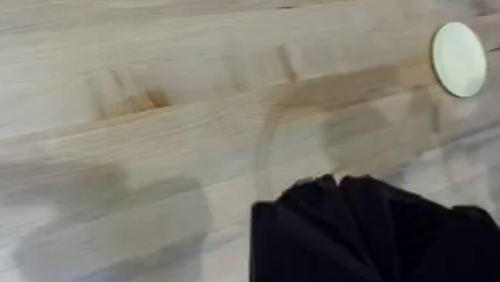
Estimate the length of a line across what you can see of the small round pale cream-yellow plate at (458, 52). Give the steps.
True span ≈ 11.1 cm
Opposite edges: (447, 25), (471, 95)
Span in the image = √((471 − 447)² + (95 − 25)²) = 74 px
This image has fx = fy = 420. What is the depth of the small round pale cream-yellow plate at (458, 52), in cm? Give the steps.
Distance = focal length × true span ÷ span in the image = 420 × 11.1 ÷ 74 = 63.0 cm
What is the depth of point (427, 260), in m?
0.139
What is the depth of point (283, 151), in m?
0.491
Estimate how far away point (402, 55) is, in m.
0.591
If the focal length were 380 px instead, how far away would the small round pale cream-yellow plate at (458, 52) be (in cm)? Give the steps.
Distance = focal length × true span ÷ span in the image = 380 × 11.1 ÷ 74 = 57.0 cm
